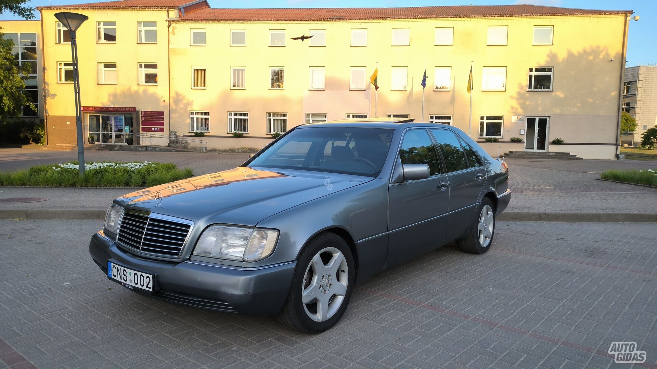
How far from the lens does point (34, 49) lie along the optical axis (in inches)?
1590

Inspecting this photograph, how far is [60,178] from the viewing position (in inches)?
445

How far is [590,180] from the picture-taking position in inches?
600

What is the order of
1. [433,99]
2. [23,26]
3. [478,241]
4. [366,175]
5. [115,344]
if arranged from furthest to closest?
[23,26] → [433,99] → [478,241] → [366,175] → [115,344]

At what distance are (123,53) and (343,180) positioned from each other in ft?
120

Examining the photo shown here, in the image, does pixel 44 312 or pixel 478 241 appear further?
pixel 478 241

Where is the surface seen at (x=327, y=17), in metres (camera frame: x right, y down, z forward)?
(-0.06, -12.47, 34.75)

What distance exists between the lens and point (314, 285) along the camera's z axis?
132 inches

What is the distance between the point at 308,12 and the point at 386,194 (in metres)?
36.9

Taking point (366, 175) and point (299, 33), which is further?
point (299, 33)

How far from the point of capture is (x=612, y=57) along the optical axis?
31719 mm

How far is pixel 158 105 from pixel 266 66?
892cm

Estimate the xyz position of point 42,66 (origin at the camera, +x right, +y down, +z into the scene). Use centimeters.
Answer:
(-2210, -914, 3609)

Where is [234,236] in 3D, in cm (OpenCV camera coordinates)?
(-62, 34, 306)

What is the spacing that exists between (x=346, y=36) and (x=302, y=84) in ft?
15.6

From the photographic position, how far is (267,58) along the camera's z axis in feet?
115

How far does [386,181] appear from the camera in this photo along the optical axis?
4062 mm

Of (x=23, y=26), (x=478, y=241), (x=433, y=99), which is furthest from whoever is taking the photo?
(x=23, y=26)

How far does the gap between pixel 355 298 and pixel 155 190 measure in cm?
199

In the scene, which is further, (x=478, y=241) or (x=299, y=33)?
(x=299, y=33)

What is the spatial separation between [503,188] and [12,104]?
3786 centimetres

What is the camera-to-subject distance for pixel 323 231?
3395 mm

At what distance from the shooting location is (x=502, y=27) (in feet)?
107
